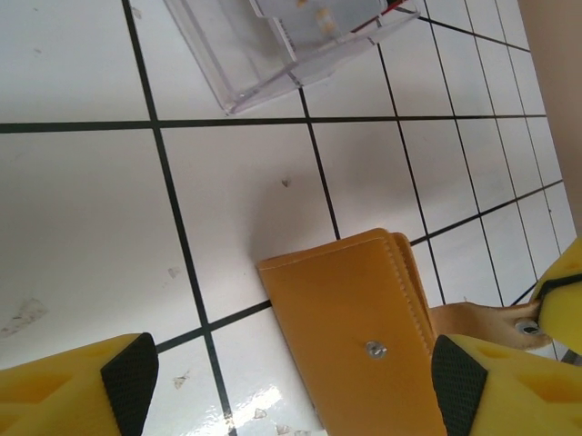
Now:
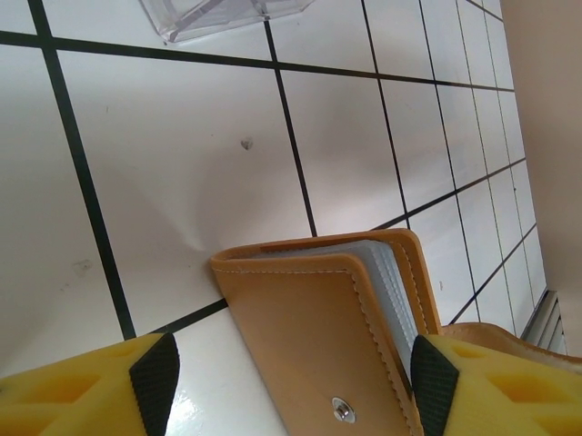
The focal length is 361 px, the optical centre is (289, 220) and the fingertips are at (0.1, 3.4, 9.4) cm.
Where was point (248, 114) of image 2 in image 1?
[287, 160]
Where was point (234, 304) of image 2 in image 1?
[276, 303]
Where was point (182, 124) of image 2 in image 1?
[239, 171]
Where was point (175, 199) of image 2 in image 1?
[235, 224]
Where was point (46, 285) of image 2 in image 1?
[153, 283]
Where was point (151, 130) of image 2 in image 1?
[218, 176]
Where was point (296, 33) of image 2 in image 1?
[324, 93]
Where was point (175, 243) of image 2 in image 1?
[235, 257]
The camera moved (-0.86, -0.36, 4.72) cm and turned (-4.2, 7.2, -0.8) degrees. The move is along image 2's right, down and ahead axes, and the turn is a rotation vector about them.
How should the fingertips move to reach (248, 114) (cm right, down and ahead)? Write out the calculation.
In image 1: (287, 160)
Lens distortion: small
Without the rotation = (287, 160) rotated by (4.2, -7.2, 0.8) degrees = (242, 131)
Parallax in y = 131 − 114 = 17 px
Pixels from centre = 131 − 220 = -89 px
Depth = (focal length × move down − pixels from centre × move ahead) / parallax = (361 × (-0.36) − (-89) × 4.72) / 17 = (-129.96 − (-420.08)) / 17 = 290.12 / 17 = 17.1 cm
Right of the camera = (x − centre x) × depth / focal length = (248 − 289) × 17.1 / 361 = -1.9 cm
Down from the camera = (y − centre y) × depth / focal length = (114 − 220) × 17.1 / 361 = -5.0 cm
From the fingertips = (right, down, depth) − fingertips = (-1.9, -5.0, 17.1) − (0.1, 3.4, 9.4) = (-2.0, -8.4, 7.7) cm
Between the fingers? no
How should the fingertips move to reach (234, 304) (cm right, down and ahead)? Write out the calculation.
In image 1: (276, 303)
Lens distortion: small
Without the rotation = (276, 303) rotated by (4.2, -7.2, 0.8) degrees = (230, 276)
Parallax in y = 276 − 304 = -28 px
Pixels from centre = 276 − 220 = 56 px
Depth = (focal length × move down − pixels from centre × move ahead) / parallax = (361 × (-0.36) − 56 × 4.72) / (-28) = (-129.96 − 264.32) / (-28) = -394.28 / (-28) = 14.1 cm
Right of the camera = (x − centre x) × depth / focal length = (234 − 289) × 14.1 / 361 = -2.1 cm
Down from the camera = (y − centre y) × depth / focal length = (304 − 220) × 14.1 / 361 = 3.3 cm
From the fingertips = (right, down, depth) − fingertips = (-2.1, 3.3, 14.1) − (0.1, 3.4, 9.4) = (-2.2, -0.1, 4.7) cm
Between the fingers? no
